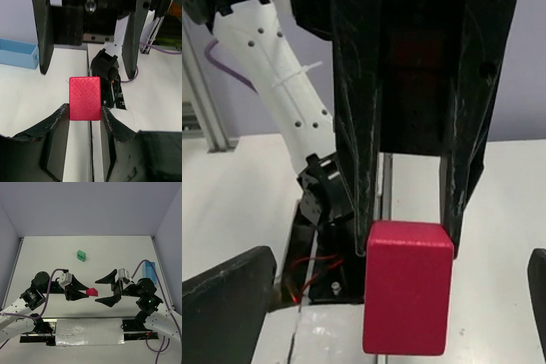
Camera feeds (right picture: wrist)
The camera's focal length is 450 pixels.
Distance from the claw tips to the wedge at pixel (185, 352) is estimated at 71 mm.
